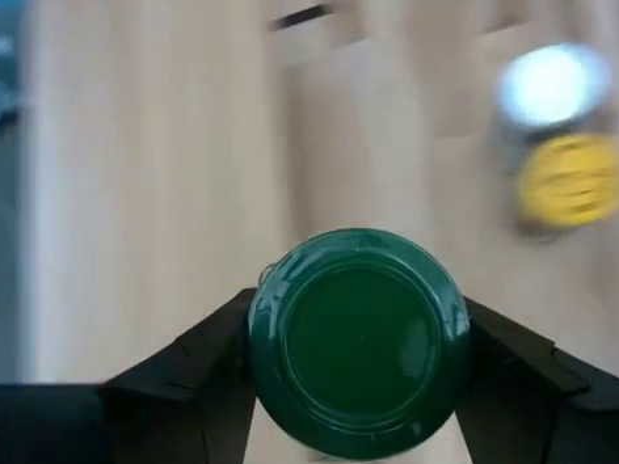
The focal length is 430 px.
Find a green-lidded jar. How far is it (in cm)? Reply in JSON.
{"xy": [358, 316], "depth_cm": 8.1}
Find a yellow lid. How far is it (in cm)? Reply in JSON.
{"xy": [572, 178], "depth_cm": 22.1}
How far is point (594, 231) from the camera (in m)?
0.309
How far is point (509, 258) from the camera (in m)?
0.327
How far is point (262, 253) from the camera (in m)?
0.234
